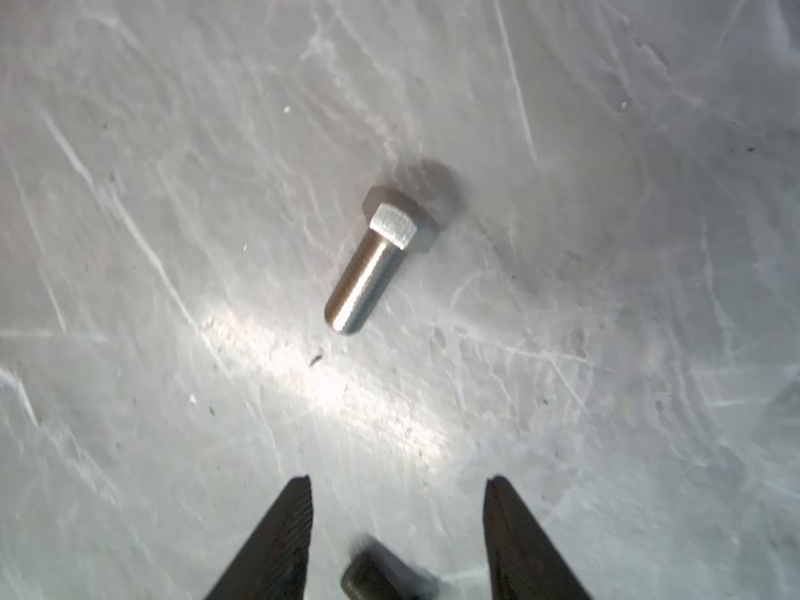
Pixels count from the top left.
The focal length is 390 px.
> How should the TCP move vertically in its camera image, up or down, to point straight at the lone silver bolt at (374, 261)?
Up.
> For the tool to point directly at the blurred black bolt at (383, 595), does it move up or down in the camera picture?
Down.
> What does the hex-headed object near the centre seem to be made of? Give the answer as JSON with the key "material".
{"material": "metal"}
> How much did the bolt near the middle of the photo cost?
The photo doesn't show what the bolt cost, so I can't tell.
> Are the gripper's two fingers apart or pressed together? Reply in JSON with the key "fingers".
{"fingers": "apart"}
